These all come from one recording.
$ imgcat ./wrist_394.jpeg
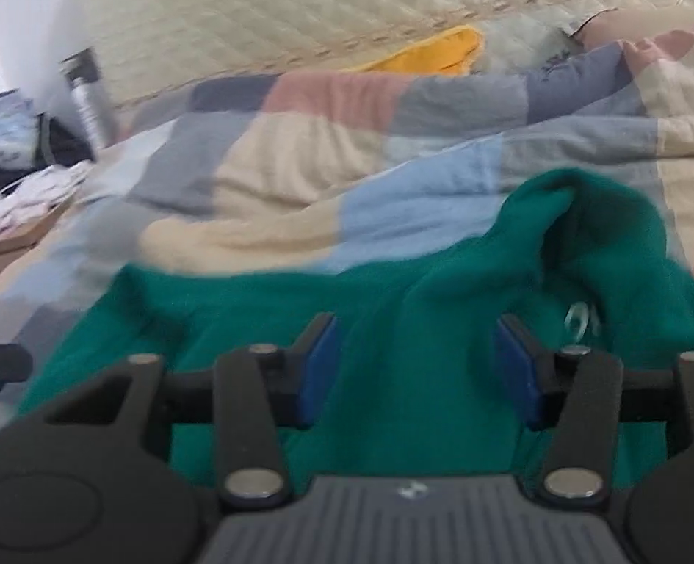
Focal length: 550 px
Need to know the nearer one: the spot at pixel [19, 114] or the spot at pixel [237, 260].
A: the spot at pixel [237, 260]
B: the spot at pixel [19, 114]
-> A: the spot at pixel [237, 260]
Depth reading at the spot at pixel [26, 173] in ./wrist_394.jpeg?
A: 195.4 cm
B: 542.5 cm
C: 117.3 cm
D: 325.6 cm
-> C: 117.3 cm
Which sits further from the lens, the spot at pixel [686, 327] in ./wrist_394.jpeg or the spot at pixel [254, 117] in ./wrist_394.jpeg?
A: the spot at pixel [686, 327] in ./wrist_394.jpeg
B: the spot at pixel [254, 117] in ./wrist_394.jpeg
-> B: the spot at pixel [254, 117] in ./wrist_394.jpeg
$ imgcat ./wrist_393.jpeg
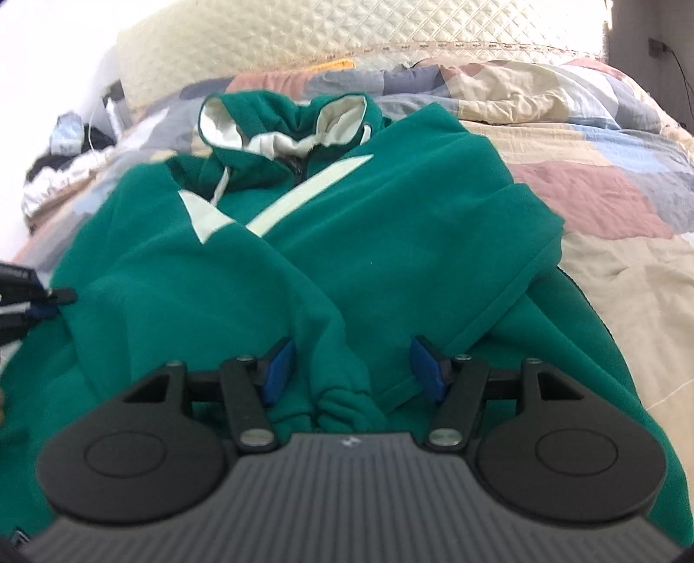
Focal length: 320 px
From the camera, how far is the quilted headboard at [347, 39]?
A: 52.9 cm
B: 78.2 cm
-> B: 78.2 cm
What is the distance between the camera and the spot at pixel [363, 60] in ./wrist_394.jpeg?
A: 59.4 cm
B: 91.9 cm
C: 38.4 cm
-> B: 91.9 cm
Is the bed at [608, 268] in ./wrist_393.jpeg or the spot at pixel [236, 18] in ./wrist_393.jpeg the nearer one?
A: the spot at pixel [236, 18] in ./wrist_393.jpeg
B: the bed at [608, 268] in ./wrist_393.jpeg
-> B: the bed at [608, 268] in ./wrist_393.jpeg
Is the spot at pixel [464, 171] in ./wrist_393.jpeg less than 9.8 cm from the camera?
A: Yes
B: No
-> B: No
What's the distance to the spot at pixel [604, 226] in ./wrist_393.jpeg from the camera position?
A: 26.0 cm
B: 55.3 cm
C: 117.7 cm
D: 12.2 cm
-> A: 26.0 cm
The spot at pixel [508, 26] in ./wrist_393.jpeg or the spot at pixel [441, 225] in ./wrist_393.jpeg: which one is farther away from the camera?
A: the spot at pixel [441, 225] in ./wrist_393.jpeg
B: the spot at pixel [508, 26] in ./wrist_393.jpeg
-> B: the spot at pixel [508, 26] in ./wrist_393.jpeg
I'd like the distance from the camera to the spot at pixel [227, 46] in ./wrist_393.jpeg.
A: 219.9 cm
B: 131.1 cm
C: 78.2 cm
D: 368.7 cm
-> C: 78.2 cm
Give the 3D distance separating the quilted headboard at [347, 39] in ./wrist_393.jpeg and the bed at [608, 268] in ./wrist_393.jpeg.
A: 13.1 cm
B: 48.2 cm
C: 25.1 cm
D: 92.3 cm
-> D: 92.3 cm
